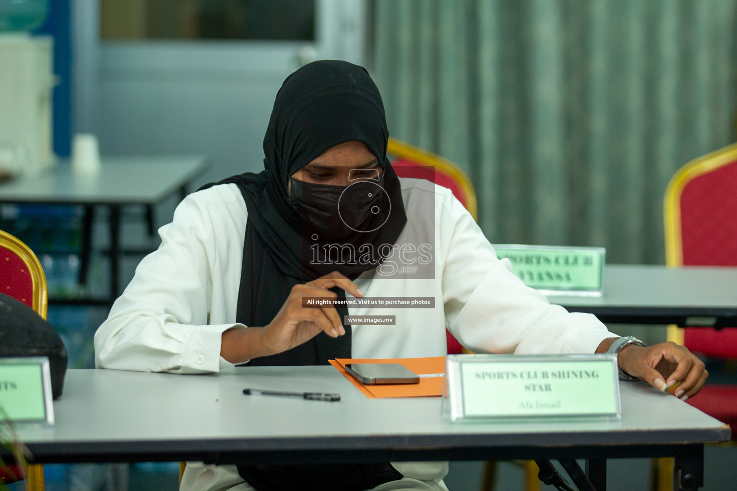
Range to the black pen? Answer in a sentence.
Answer:
The black pen appears at a camera distance of 1.71 m.
Range to the orange folder? Answer in a sentence.
Answer:
The orange folder appears at a camera distance of 1.75 m.
Range to the green name card in holder at (531, 387)? Answer in a sentence.
Answer:
The green name card in holder at (531, 387) appears at a camera distance of 1.60 m.
Range to the smartphone? Answer in a sentence.
Answer:
The smartphone appears at a camera distance of 1.80 m.
Range to the black face mask? Answer in a sentence.
Answer:
The black face mask appears at a camera distance of 1.87 m.
Range to the surface at (371, 387)? Answer in a sentence.
Answer:
The surface at (371, 387) appears at a camera distance of 1.76 m.
